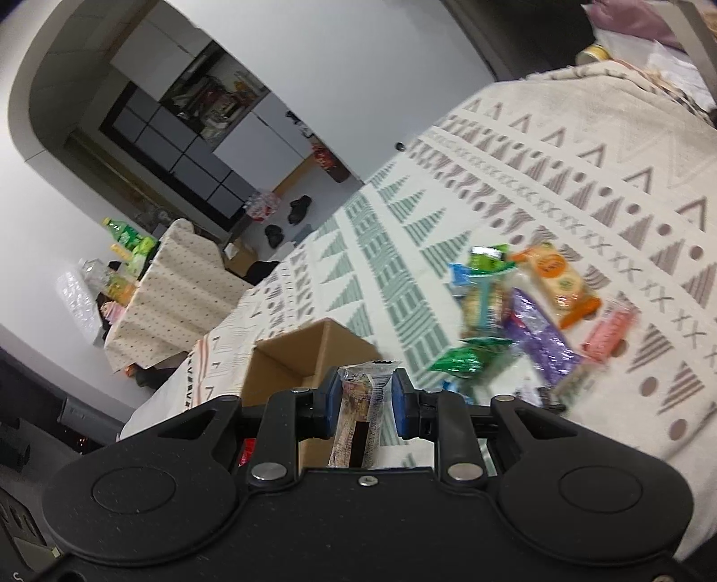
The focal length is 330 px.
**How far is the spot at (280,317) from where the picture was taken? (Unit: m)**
0.67 m

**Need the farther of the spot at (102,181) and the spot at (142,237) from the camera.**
The spot at (102,181)

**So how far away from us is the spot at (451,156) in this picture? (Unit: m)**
0.54 m

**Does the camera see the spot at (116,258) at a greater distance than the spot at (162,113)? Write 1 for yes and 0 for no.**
0

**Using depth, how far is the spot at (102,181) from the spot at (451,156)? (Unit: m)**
3.50 m

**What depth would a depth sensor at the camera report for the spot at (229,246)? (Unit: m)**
2.25 m

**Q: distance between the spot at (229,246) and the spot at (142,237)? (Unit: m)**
1.28 m

